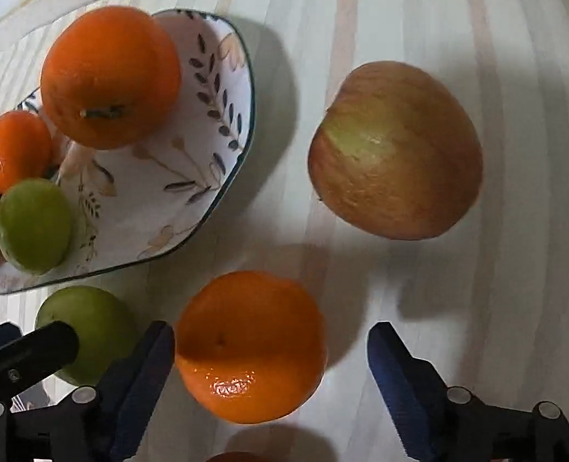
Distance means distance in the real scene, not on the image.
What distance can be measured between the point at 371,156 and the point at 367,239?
0.061m

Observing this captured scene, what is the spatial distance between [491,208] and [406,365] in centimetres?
9.3

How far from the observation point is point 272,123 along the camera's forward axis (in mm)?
171

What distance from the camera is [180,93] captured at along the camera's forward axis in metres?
0.180

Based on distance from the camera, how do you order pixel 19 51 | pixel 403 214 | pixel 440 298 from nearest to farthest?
1. pixel 403 214
2. pixel 440 298
3. pixel 19 51

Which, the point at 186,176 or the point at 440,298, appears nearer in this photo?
the point at 440,298

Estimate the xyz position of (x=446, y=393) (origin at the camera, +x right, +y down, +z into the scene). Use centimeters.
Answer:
(4.3, 4.2, 7.4)

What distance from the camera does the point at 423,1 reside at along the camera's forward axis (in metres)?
0.157

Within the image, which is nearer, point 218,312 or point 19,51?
point 218,312

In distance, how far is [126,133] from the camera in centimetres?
14.3

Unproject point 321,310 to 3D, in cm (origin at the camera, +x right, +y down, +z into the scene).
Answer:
(1.7, 3.6, 15.2)

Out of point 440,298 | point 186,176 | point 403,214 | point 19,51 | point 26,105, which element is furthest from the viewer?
point 19,51

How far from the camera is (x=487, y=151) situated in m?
0.141

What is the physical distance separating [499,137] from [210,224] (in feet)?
0.506

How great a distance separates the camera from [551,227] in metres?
0.128

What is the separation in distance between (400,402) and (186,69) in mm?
194

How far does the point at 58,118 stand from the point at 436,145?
158mm

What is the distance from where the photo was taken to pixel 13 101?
0.256 metres

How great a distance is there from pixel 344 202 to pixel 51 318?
14.8 centimetres

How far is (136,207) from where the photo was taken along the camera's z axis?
0.583ft

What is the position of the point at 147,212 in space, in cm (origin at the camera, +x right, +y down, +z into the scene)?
(-7.4, -1.1, 17.4)

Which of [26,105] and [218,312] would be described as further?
[26,105]

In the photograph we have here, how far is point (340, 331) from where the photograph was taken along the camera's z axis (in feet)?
0.488
